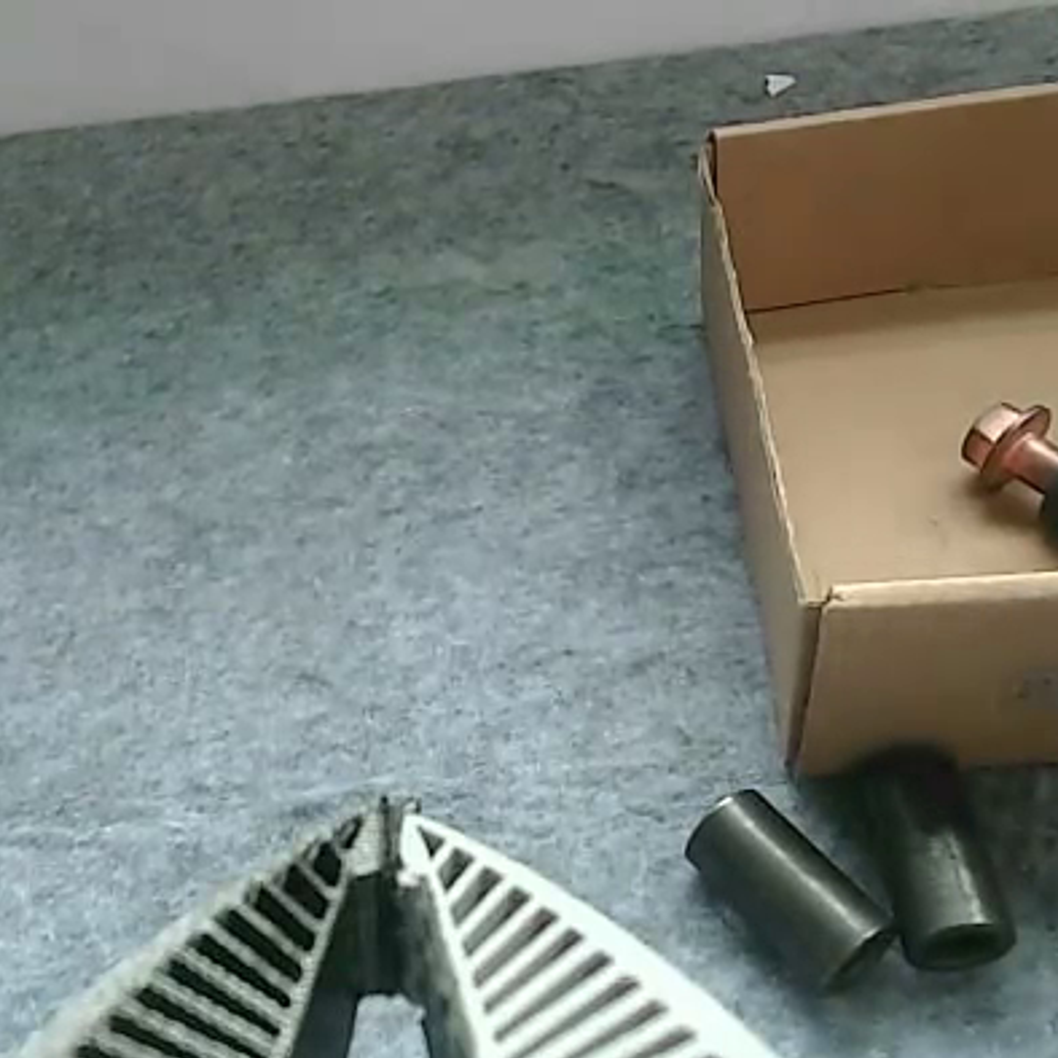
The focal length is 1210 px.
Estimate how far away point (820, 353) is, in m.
0.31
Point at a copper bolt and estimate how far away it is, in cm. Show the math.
Position in the image: (1005, 444)
Edges: (1016, 409), (1016, 476)
Size in the image = 476 - 409 = 67 px
Physical size ~ 1.4 cm
Depth = focal length * physical size / size in the image = 1210 * 1.4 / 67 = 25.3 cm
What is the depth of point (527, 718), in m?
0.25
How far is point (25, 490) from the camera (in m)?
0.32
